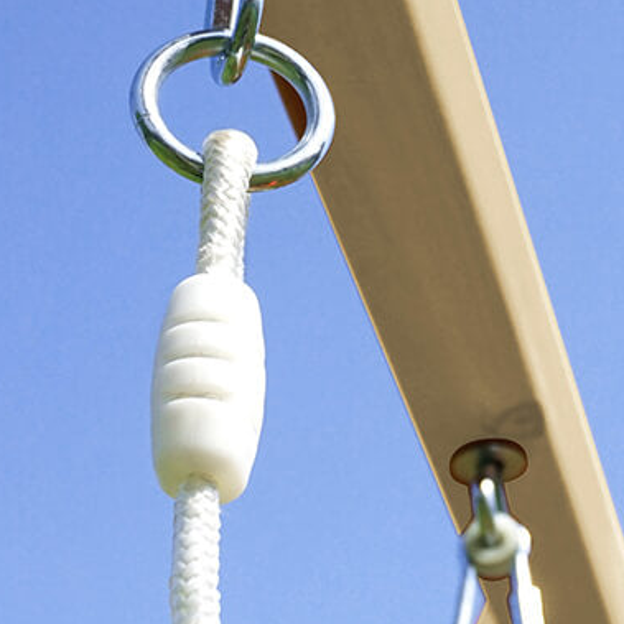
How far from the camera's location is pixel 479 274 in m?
0.78

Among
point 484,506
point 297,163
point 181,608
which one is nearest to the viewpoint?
point 181,608

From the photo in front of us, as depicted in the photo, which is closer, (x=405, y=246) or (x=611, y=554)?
(x=405, y=246)

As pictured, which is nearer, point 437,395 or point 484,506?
point 484,506

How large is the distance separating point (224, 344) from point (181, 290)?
2 cm

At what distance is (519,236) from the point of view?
0.80 meters

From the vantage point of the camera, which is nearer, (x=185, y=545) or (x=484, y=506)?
(x=185, y=545)

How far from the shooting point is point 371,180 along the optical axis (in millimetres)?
746

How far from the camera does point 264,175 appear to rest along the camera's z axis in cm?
49

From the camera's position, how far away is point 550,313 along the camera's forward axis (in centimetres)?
85

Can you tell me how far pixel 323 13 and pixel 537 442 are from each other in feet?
0.91

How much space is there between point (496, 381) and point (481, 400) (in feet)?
0.05

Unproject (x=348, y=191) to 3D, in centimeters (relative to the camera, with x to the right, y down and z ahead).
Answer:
(2, -6, 75)

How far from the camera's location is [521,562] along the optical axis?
650mm

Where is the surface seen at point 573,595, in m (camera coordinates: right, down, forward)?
(0.15, 0.16, 0.93)

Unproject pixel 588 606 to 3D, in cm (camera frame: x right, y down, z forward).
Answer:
(16, 17, 93)

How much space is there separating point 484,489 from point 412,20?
0.67ft

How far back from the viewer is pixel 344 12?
2.28 feet

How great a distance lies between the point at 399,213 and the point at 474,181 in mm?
38

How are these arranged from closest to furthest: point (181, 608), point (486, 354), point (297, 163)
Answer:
point (181, 608)
point (297, 163)
point (486, 354)

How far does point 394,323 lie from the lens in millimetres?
808

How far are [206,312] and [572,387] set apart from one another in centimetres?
49

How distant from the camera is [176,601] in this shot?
390mm
